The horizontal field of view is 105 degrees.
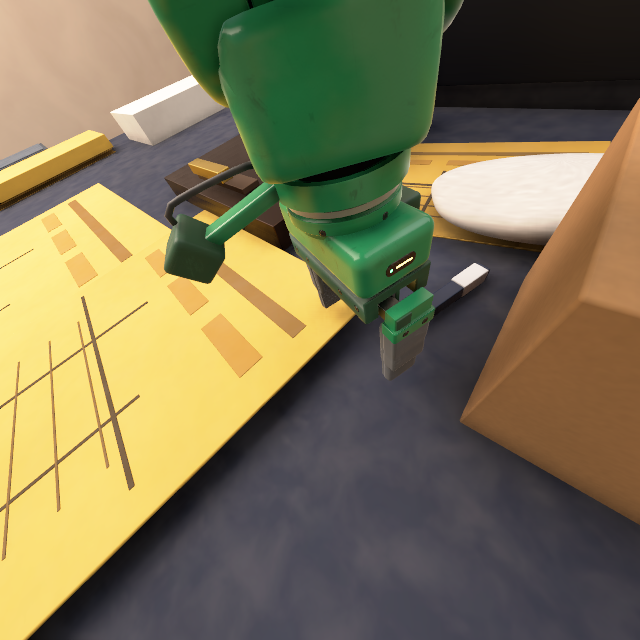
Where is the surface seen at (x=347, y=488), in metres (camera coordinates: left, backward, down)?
(-0.024, -0.218, 0.149)

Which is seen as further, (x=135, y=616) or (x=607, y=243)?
(x=135, y=616)

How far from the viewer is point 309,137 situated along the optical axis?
85 mm

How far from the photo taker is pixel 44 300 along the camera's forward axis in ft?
1.66

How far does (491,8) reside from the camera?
1.540 ft

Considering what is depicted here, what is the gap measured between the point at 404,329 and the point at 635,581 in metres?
0.22

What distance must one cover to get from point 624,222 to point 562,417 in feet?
0.33

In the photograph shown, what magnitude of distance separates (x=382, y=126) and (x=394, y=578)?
0.28 m

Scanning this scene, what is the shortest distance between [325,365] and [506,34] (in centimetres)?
73.3

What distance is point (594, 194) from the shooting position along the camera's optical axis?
0.15m

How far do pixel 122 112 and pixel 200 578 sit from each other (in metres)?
1.58

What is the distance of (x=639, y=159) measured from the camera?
0.12m

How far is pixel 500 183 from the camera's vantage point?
11.96 inches

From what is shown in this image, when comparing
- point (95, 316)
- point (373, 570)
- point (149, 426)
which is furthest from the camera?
point (95, 316)

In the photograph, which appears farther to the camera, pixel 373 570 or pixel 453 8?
pixel 373 570

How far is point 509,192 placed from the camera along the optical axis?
0.963ft

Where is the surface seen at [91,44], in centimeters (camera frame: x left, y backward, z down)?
(158.9, -171.2, -191.6)

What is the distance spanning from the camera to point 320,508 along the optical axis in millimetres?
214

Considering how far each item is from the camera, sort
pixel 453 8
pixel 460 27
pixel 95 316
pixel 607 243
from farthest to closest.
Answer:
pixel 460 27 > pixel 95 316 > pixel 607 243 > pixel 453 8

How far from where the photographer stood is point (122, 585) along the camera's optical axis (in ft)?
0.70

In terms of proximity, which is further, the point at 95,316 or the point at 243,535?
the point at 95,316

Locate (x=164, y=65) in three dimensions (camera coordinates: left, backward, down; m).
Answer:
(1.267, -2.006, -2.073)

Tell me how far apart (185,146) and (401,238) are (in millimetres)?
1180
